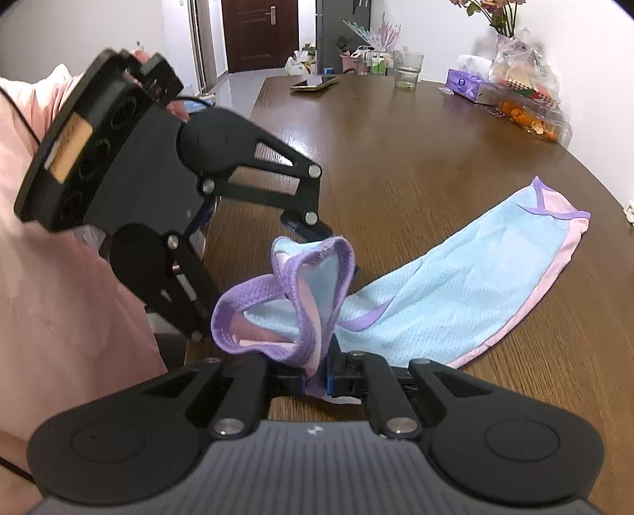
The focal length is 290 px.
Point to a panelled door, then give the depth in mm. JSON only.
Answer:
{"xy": [260, 33], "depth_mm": 3125}

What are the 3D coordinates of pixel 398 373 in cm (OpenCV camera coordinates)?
(2.7, 3.5, 9.1)

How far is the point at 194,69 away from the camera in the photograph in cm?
264.5

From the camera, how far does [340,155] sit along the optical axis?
0.418m

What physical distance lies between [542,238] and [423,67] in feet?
5.038

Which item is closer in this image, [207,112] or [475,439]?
[475,439]

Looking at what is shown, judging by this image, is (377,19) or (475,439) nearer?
(475,439)

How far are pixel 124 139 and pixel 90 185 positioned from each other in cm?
3.0

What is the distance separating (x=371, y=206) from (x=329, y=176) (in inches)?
3.16

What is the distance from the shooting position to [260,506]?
0.033 m

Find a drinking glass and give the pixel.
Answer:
[408, 70]

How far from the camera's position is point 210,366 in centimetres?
8.3

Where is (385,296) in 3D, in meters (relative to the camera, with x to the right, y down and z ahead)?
(0.056, 0.024, 0.240)

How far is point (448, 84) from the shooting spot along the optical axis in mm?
715

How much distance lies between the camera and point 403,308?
229 mm

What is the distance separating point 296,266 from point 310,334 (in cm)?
2.5

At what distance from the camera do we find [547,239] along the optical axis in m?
0.292

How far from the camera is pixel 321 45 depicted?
2297 mm

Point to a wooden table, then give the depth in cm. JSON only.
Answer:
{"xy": [416, 166], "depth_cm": 40.0}

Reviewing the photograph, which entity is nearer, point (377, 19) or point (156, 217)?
point (156, 217)
